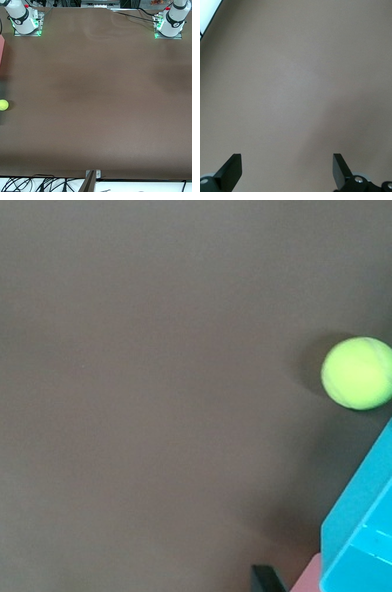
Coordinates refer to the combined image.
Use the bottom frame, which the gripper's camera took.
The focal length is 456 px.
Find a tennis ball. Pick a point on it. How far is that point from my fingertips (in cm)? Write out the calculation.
Where the fingertips would meet: at (121, 575), depth ≈ 16.4 cm
Tennis ball: at (360, 372), depth ≈ 41.1 cm
Forward = object depth - fingertip depth = 41.1 - 16.4 = 24.7 cm
Right of the fingertips ≈ 20.2 cm
Down from the fingertips ≈ -9.3 cm
Total distance = √(forward² + right² + down²) = √(24.7² + 20.2² + (-9.3)²) = 33.2 cm
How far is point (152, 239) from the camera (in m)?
0.465
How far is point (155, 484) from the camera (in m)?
0.540
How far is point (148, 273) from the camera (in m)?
0.475
